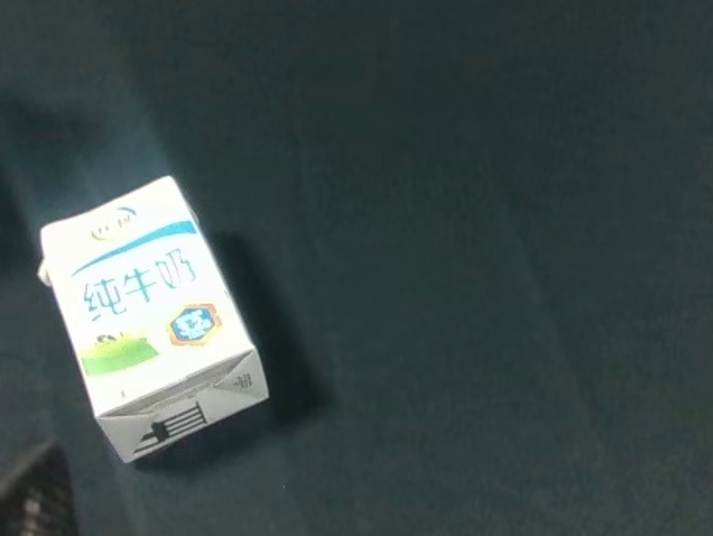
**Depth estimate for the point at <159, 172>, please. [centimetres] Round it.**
52 cm

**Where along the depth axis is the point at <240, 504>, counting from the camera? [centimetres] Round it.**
40 cm

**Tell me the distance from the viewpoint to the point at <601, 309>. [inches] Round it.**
17 in

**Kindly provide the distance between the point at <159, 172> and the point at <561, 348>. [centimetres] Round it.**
24 cm

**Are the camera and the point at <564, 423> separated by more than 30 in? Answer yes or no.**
no

